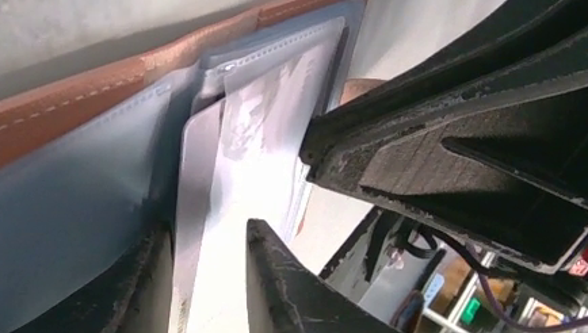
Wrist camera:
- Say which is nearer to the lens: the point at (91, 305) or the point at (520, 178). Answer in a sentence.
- Between the point at (91, 305) and the point at (520, 178), the one more in the foreground is the point at (91, 305).
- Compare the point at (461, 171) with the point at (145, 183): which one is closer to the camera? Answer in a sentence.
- Looking at the point at (461, 171) and the point at (145, 183), what sits nearer the lens is the point at (145, 183).
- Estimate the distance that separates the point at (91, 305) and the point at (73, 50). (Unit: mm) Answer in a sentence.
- Measured in 3D, the distance from the point at (91, 305) to the point at (73, 50) is 43 mm.
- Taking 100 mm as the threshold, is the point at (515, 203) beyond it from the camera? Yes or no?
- Yes
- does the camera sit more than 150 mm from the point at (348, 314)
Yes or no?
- No
